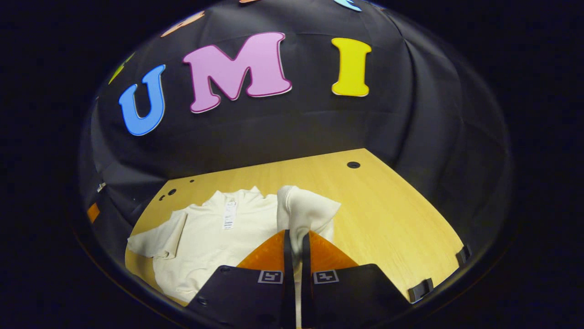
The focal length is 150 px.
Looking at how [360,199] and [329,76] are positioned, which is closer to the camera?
[360,199]

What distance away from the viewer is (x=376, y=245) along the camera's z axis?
23.4 cm

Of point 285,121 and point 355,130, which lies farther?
point 355,130

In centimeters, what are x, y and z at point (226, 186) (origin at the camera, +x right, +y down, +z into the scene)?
(-26.4, 8.2, 53.4)

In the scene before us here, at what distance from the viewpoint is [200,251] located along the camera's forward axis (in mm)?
258

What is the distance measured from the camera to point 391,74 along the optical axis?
0.421 metres

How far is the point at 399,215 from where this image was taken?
0.286m

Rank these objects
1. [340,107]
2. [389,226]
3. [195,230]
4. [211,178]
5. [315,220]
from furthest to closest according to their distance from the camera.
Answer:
[211,178] > [340,107] > [195,230] > [389,226] > [315,220]

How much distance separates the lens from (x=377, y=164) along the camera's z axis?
1.722ft

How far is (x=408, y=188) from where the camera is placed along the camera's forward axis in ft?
1.195

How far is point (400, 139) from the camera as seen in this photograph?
1.945 ft

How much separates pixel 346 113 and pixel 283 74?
31.1cm

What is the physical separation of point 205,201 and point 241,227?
0.198 m

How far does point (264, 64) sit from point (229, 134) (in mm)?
322

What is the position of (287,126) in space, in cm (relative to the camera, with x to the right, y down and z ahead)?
(-2.2, -18.2, 54.5)

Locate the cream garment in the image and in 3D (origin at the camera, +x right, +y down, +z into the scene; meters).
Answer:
[214, 237], at (-0.204, 0.205, 0.303)

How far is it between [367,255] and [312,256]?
0.746 ft

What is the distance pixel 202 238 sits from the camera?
11.75 inches
